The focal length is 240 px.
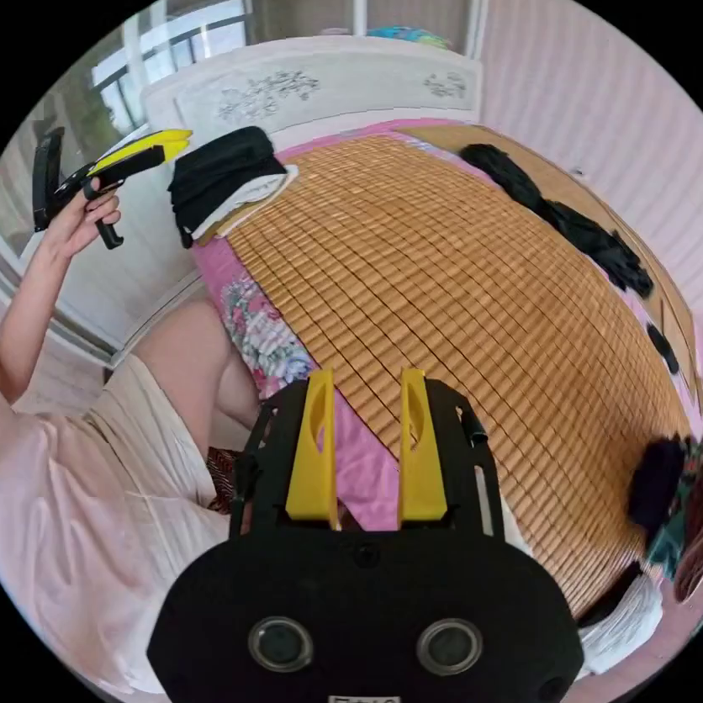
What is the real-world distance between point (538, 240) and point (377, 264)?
51.2 cm

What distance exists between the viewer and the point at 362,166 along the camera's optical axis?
700mm

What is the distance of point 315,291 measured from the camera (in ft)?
1.485

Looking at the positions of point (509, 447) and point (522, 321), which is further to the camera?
point (522, 321)

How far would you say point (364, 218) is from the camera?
1.805 feet

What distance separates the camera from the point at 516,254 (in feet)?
1.598

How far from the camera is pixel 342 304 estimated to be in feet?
1.421

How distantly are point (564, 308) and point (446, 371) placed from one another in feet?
1.243

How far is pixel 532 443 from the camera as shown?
29.9cm

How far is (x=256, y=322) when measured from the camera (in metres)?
0.440

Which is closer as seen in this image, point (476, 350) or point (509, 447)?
point (509, 447)

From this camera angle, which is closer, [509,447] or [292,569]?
[292,569]

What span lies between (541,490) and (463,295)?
0.387 m

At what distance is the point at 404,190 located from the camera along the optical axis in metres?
0.610

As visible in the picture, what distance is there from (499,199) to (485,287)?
0.461 metres

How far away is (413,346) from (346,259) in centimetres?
23.9

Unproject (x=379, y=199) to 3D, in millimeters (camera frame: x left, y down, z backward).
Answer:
(-72, -428, -588)

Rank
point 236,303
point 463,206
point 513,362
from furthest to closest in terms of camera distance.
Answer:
point 463,206 → point 236,303 → point 513,362

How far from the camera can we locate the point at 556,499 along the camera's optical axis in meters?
0.249

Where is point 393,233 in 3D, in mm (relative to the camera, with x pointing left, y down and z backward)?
(-94, -281, -518)

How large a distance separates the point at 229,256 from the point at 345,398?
47.0cm

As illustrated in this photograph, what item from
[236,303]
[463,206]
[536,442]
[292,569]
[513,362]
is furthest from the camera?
[463,206]

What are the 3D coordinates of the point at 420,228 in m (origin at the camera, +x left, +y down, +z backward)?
(-0.165, -0.306, -0.524)
